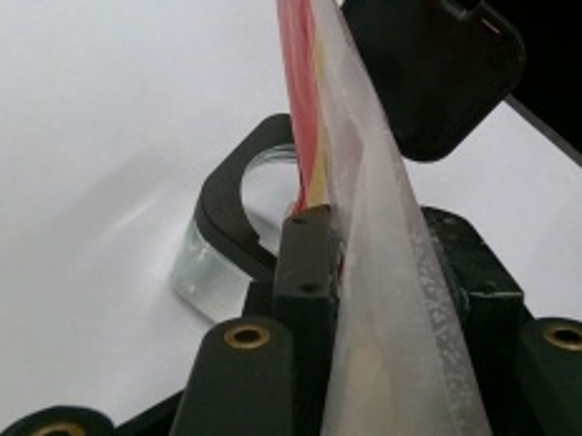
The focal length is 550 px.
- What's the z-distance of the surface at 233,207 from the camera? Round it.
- 22 centimeters
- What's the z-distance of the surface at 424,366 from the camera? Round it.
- 7 centimeters
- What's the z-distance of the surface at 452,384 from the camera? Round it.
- 7 centimeters
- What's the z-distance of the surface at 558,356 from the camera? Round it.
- 7 centimeters
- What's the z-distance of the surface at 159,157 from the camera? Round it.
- 31 centimeters
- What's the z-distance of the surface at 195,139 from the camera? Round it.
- 32 centimeters
